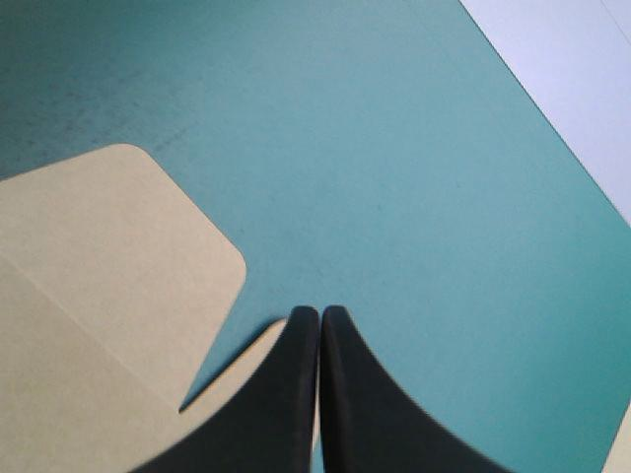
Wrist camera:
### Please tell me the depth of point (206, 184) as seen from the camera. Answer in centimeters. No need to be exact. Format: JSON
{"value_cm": 33}

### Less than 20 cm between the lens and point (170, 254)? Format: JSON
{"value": false}

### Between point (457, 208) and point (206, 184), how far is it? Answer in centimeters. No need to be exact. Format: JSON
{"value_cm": 22}

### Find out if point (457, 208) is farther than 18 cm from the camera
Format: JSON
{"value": true}

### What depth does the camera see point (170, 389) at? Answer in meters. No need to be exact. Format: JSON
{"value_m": 0.30}

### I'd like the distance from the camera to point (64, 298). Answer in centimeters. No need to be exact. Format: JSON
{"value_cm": 28}

